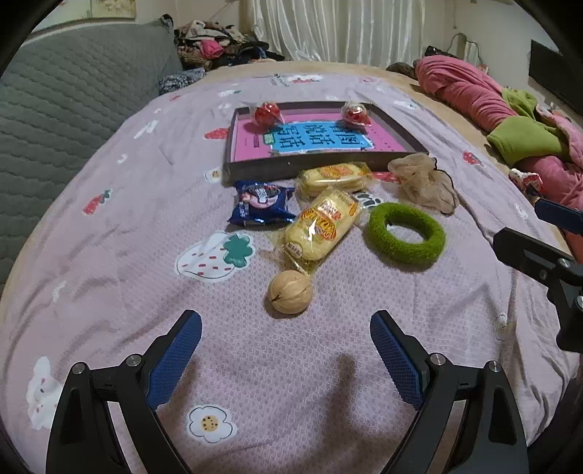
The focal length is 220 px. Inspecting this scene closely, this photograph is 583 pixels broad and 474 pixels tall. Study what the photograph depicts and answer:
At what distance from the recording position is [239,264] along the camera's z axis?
7.71 inches

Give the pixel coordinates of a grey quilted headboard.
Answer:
(54, 102)

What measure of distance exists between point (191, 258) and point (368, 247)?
0.168 m

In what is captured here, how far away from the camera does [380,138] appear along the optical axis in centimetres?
35.2

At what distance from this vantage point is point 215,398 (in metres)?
0.125

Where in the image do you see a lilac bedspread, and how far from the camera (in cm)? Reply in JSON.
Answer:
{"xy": [109, 237], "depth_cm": 21.5}

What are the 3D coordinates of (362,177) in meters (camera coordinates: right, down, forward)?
(0.089, -0.086, 0.249)

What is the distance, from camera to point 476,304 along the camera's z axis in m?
0.150

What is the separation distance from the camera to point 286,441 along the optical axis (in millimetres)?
106

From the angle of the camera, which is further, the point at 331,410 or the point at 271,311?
the point at 271,311

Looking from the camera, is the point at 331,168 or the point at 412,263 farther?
the point at 331,168

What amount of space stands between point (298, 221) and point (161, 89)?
1.241 metres

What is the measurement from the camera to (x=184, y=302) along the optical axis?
171 millimetres

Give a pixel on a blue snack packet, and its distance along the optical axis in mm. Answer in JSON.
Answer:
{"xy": [261, 204], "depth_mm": 217}

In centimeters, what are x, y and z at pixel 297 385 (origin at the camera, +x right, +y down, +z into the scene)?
(0.6, 9.1, 13.1)

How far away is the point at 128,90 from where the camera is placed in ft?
1.925

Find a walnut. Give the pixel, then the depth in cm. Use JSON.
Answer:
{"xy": [290, 291], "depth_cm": 15.9}

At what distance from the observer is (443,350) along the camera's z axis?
0.131m

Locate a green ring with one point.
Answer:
(406, 233)

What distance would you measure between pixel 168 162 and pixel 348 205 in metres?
0.303

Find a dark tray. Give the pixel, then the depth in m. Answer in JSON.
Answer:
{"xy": [254, 169], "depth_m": 0.272}

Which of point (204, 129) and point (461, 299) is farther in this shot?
point (204, 129)

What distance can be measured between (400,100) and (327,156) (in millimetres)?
526
